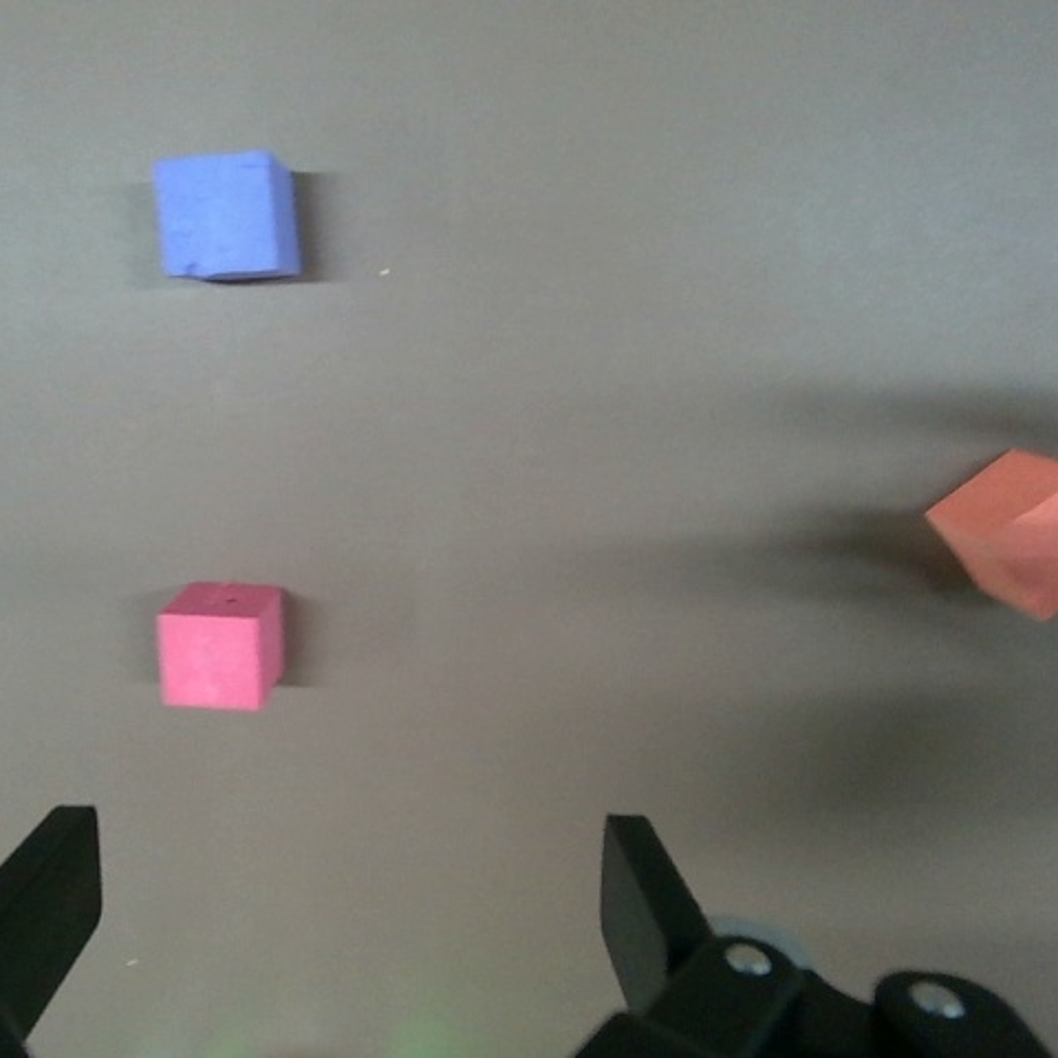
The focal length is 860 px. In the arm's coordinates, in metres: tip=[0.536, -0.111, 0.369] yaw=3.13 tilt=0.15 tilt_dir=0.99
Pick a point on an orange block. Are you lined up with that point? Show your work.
Orange block: at (1023, 523)
Spot straight below the gripper: (439, 508)
Offset right in the picture ~ 0.313 m
Offset up in the picture ~ 0.002 m
Picture right, in the arm's axes = (cos(yaw), sin(yaw)) = (cos(3.13), sin(3.13)) = (-1.000, 0.012)
Picture up, in the arm's axes = (-sin(yaw), cos(yaw)) = (-0.012, -1.000)
Move = offset right * picture right + offset up * picture up = 0.313 * (-1.000, 0.012) + 0.002 * (-0.012, -1.000) = (-0.313, 0.002) m
Goal = tip + move = (0.536, -0.111) + (-0.313, 0.002) = (0.223, -0.109) m
Length of the move = sqrt((-0.313)**2 + 0.002**2) = 0.313 m
Lined up (within 0.02 m)? 0.313 >= 0.02, so no
